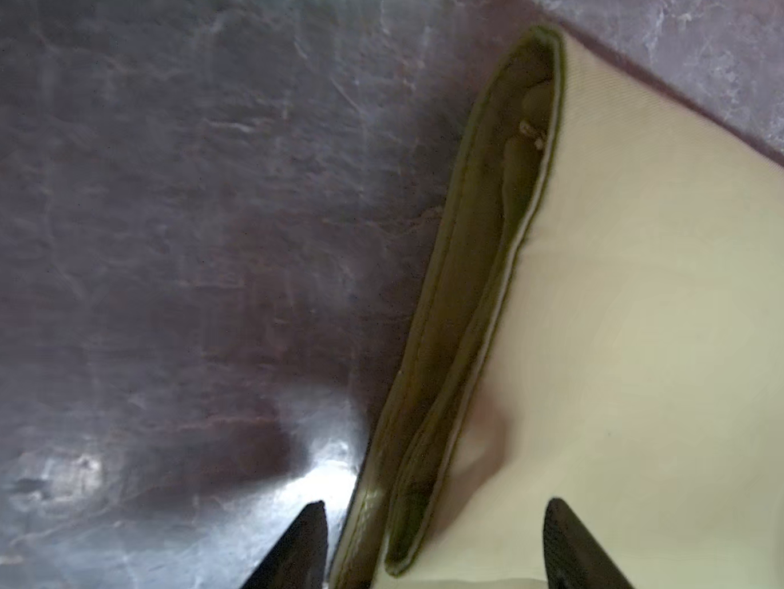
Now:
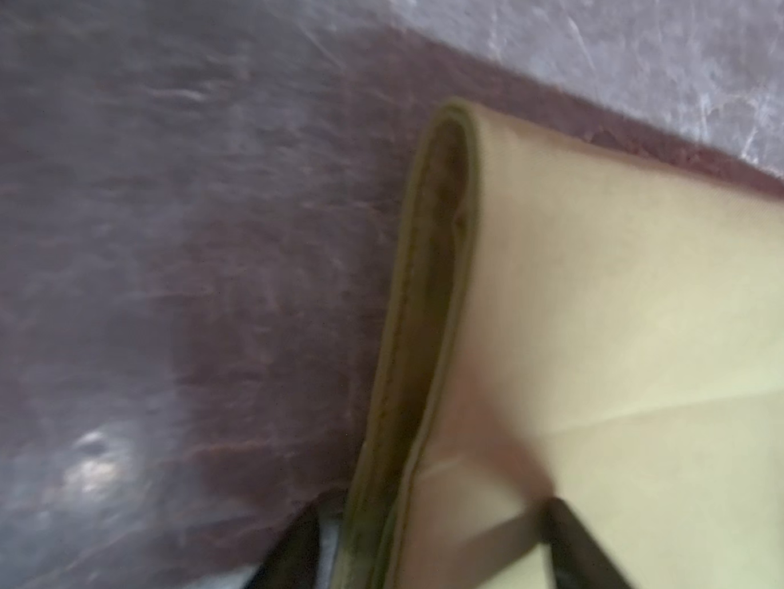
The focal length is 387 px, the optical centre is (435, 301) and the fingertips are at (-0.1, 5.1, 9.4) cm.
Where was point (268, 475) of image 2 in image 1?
[275, 449]
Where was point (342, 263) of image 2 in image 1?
[350, 271]
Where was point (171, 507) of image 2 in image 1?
[190, 469]
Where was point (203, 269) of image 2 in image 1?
[237, 266]
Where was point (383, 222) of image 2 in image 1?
[387, 238]
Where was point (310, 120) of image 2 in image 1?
[334, 153]
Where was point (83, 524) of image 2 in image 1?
[116, 475]
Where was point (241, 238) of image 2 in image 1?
[270, 244]
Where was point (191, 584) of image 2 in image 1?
[199, 541]
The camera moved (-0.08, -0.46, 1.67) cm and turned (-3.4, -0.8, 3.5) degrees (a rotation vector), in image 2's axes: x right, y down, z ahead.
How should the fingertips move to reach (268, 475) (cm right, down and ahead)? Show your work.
In image 1: (275, 449)
Lens distortion: small
Without the rotation = (275, 449) rotated by (3.4, 0.8, -3.5) degrees = (293, 432)
Disparity in y = 432 - 475 = -43 px
Pixels from centre = 432 - 301 = 131 px
Depth = (focal length * move down - pixels from centre * move ahead) / disparity = (387 * (-0.46) - 131 * 1.67) / (-43) = (-178.02 - 218.77) / (-43) = -396.79 / (-43) = 9.2 cm
Right of the camera: about -4.0 cm
Down from the camera: about 3.9 cm
Offset = (right, down, depth) - fingertips = (-4.0, 3.9, 9.2) - (-0.1, 5.1, 9.4) = (-3.9, -1.2, -0.2) cm
Would closing now pinch that exact spot? maybe
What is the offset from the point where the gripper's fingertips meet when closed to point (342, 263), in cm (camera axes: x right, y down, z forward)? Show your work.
In image 1: (350, 271)
Lens distortion: small
Without the rotation = (350, 271) rotated by (3.4, 0.8, -3.5) degrees = (353, 253)
Disparity in x = 353 - 342 = 11 px
Pixels from centre = 353 - 435 = -82 px
Depth = (focal length * move right - pixels from centre * move ahead) / disparity = (387 * (-0.08) - (-82) * 1.67) / 11 = (-30.96 - (-136.94)) / 11 = 105.98 / 11 = 9.6 cm
Right of the camera = (x - centre x) * depth / focal length = (342 - 435) * 9.6 / 387 = -2.3 cm
Down from the camera = (y - centre y) * depth / focal length = (263 - 301) * 9.6 / 387 = -0.9 cm
Offset = (right, down, depth) - fingertips = (-2.3, -0.9, 9.6) - (-0.1, 5.1, 9.4) = (-2.2, -6.0, 0.2) cm
Would closing now pinch that exact spot? no
